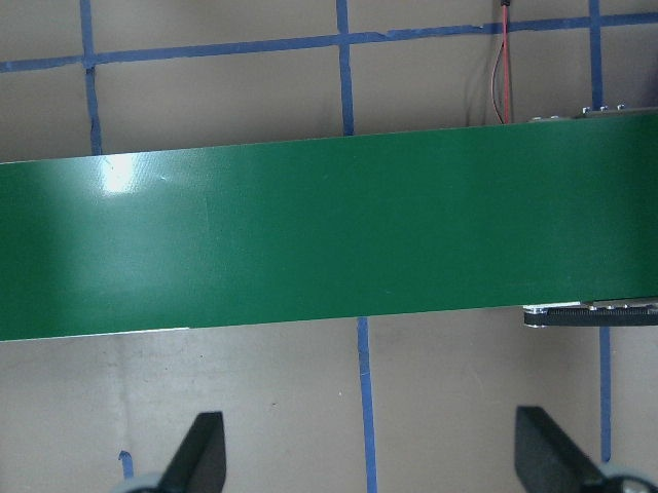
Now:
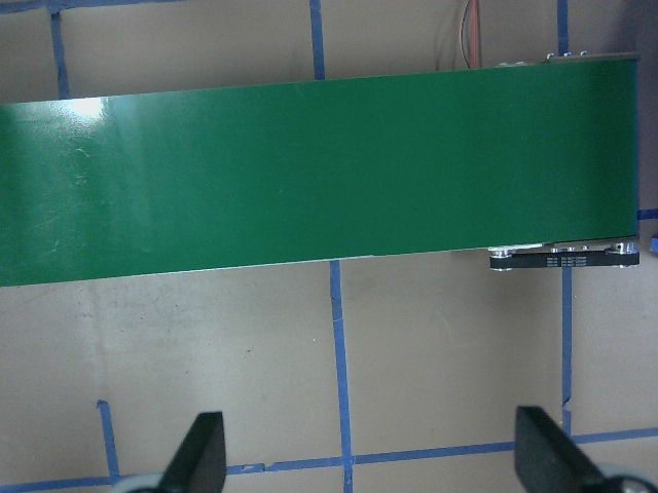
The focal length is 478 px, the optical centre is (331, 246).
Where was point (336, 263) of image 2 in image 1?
[362, 317]
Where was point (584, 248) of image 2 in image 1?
[625, 305]
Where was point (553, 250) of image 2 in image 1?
[592, 307]
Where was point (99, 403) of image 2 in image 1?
[121, 454]
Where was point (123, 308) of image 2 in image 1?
[148, 358]
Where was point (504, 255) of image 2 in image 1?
[539, 311]
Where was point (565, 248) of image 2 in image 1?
[605, 306]
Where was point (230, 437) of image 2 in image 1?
[253, 492]
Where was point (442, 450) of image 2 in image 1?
out of view
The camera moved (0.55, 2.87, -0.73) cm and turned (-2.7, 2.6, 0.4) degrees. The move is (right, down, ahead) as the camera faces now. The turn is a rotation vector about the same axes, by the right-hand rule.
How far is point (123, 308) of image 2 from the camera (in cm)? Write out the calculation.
Same point in image 1: (148, 358)
Lens distortion: small
Without the rotation = (148, 358) rotated by (2.7, -2.6, -0.4) degrees = (125, 338)
Disparity in y = 338 - 308 = 30 px
Pixels from centre = 338 - 246 = 92 px
Depth = (focal length * move down - pixels from centre * move ahead) / disparity = (478 * 2.87 - 92 * (-0.73)) / 30 = (1371.86 - (-67.16)) / 30 = 1439.02 / 30 = 48.0 cm
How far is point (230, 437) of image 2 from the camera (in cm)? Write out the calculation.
Same point in image 1: (253, 492)
Lens distortion: small
Without the rotation = (253, 492) rotated by (2.7, -2.6, -0.4) degrees = (234, 467)
Disparity in y = 467 - 437 = 30 px
Pixels from centre = 467 - 246 = 221 px
Depth = (focal length * move down - pixels from centre * move ahead) / disparity = (478 * 2.87 - 221 * (-0.73)) / 30 = (1371.86 - (-161.33)) / 30 = 1533.19 / 30 = 51.1 cm
